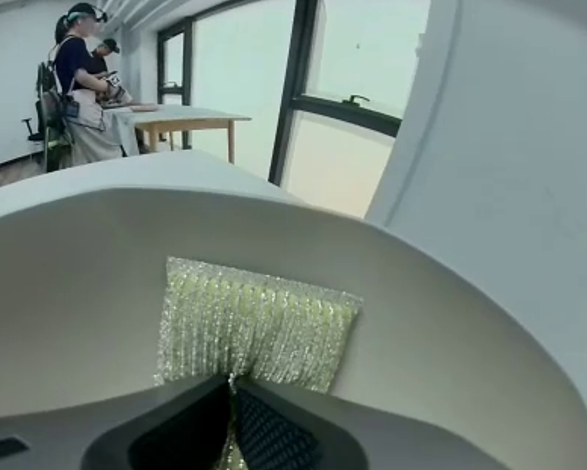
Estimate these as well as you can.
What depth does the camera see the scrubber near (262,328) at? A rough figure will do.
It's roughly 11 centimeters from the lens.
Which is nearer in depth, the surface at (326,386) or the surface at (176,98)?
Looks like the surface at (326,386).
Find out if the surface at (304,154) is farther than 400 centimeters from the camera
No.
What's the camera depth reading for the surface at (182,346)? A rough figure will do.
Approximately 10 centimeters.
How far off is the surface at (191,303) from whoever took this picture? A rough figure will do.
I'd estimate 11 centimeters.
